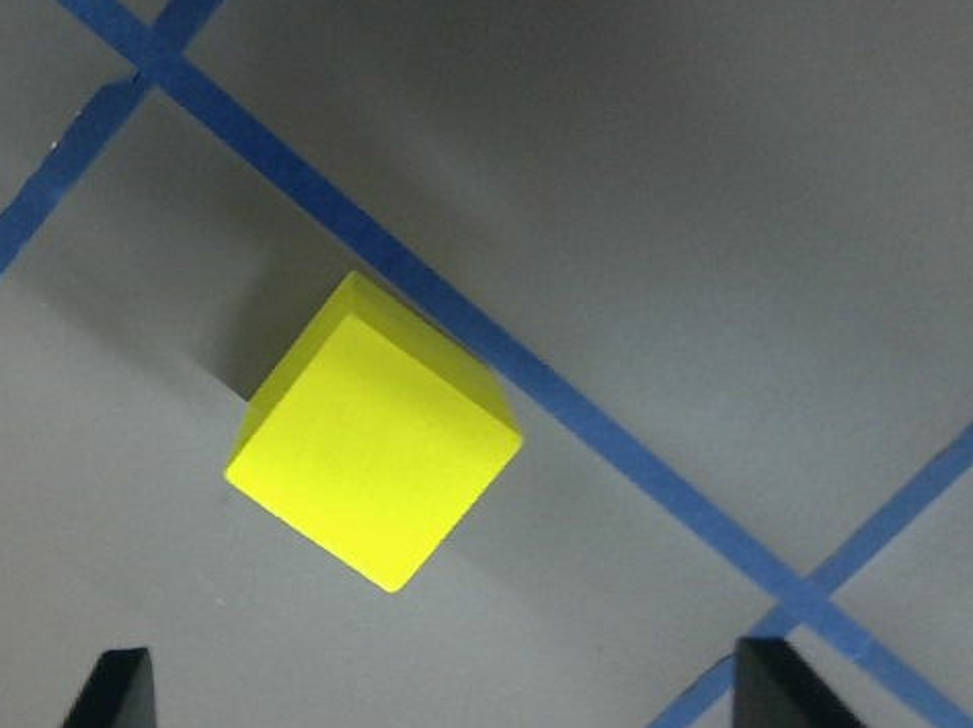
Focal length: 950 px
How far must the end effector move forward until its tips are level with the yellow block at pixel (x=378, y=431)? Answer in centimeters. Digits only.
3.8

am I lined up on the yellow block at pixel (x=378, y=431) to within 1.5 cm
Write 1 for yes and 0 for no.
0

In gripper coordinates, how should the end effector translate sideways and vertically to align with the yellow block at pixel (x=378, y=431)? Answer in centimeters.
left by 0.9, up by 3.1

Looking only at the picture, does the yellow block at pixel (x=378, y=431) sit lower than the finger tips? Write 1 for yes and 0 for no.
0

